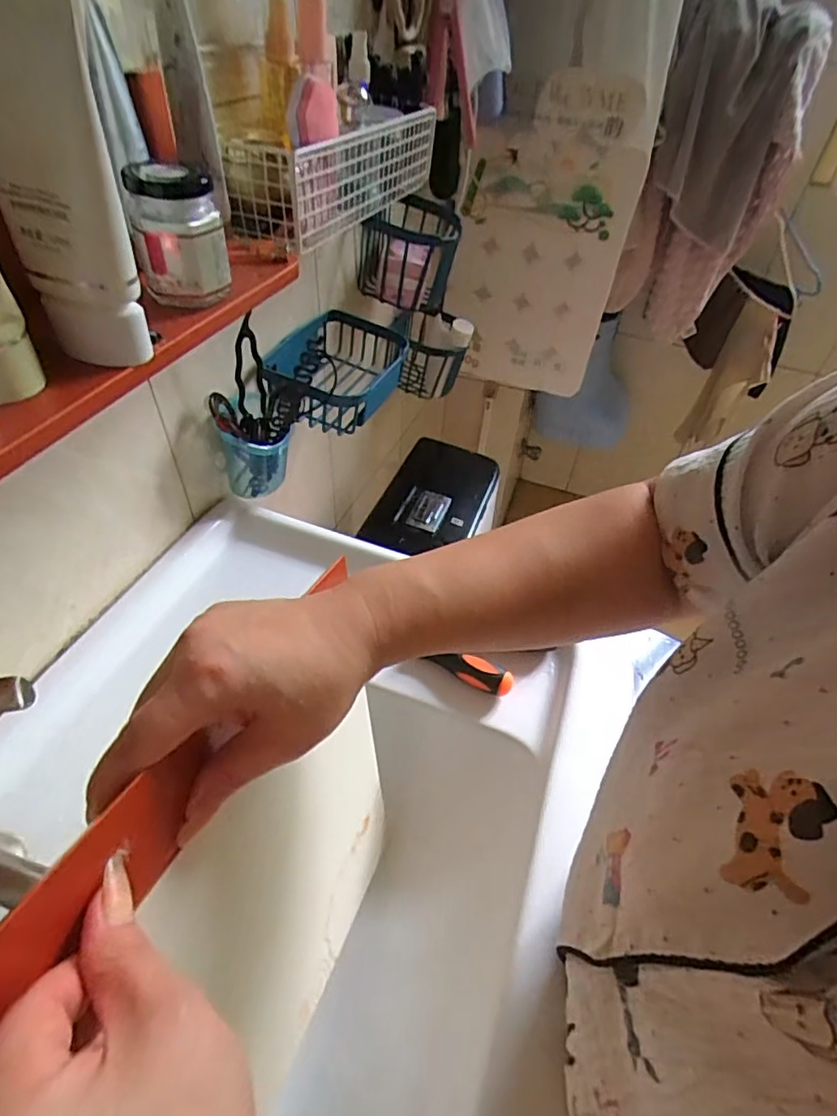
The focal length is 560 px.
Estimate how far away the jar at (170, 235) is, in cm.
34.5
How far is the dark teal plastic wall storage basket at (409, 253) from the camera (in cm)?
79.8
